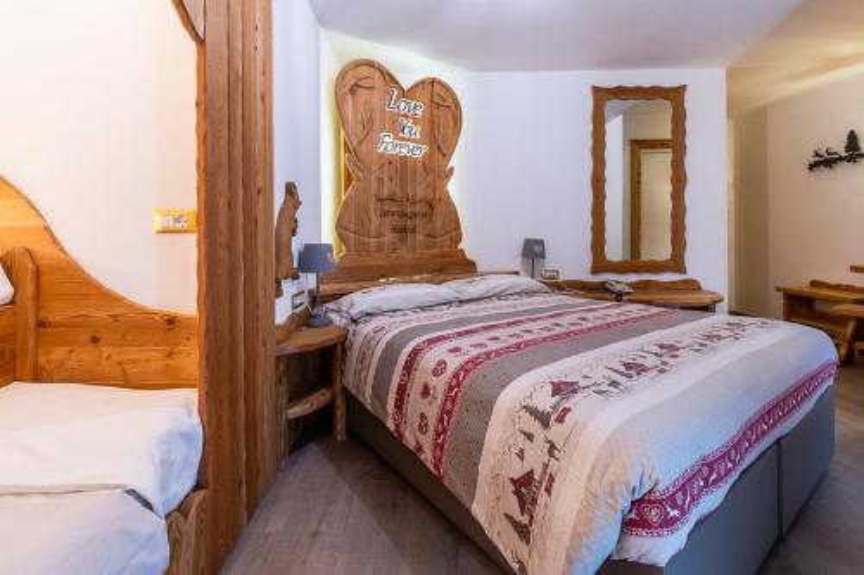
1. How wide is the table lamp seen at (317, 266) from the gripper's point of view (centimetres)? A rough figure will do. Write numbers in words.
Sixteen centimetres
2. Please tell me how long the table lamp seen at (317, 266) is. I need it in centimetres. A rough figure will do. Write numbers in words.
Forty-three centimetres
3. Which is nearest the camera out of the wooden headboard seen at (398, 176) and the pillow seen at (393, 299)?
The pillow
